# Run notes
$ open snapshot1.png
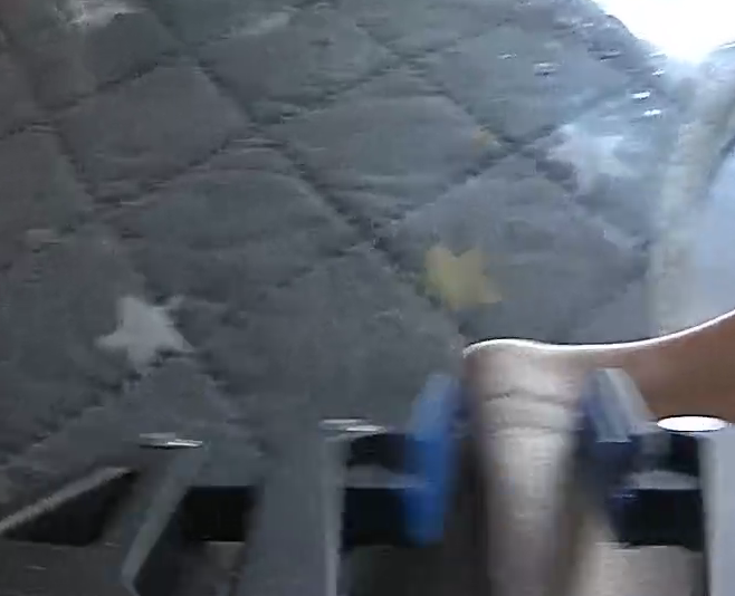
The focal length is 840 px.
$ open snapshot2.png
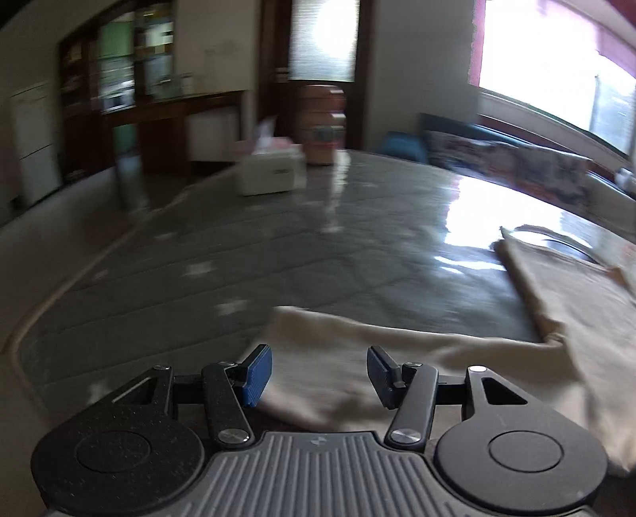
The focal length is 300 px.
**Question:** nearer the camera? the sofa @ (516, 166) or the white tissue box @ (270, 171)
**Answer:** the white tissue box

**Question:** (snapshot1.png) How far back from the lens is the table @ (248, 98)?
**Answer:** 25.3 cm

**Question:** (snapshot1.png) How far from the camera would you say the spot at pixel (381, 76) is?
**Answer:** 25.8 cm

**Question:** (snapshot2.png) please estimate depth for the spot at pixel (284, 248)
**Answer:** 28.1 cm

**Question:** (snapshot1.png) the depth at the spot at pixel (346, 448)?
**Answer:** 10.3 cm

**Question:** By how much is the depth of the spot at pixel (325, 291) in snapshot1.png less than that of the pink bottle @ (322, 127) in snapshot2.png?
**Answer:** 26.4 cm

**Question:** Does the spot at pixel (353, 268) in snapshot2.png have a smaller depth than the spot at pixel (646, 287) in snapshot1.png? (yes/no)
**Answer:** no

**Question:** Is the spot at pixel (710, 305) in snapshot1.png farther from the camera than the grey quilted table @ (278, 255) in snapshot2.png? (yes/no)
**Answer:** no

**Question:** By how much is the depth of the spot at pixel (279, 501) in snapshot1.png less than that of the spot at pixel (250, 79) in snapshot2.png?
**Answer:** 174.0 cm

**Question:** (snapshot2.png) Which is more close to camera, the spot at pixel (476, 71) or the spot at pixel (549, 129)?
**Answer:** the spot at pixel (476, 71)

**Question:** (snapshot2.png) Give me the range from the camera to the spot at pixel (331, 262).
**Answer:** 26.7 cm

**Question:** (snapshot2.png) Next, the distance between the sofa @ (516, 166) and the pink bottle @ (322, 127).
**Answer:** 166.2 cm

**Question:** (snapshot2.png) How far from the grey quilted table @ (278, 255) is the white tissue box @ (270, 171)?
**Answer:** 15.5 cm

